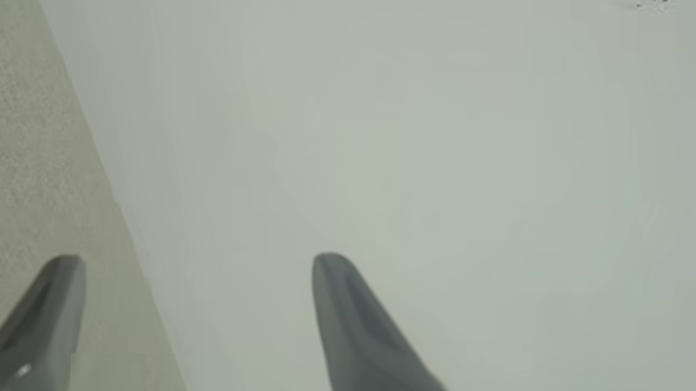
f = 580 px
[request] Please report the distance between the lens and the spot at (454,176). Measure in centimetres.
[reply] 69.8 centimetres
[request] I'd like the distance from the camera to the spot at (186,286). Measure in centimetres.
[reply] 72.1 centimetres
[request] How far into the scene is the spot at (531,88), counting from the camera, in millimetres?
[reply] 667 millimetres
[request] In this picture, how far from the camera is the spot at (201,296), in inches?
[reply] 28.8 inches
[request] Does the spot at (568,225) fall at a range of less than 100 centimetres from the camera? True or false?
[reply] true
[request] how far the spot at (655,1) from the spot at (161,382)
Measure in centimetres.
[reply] 59.5 centimetres
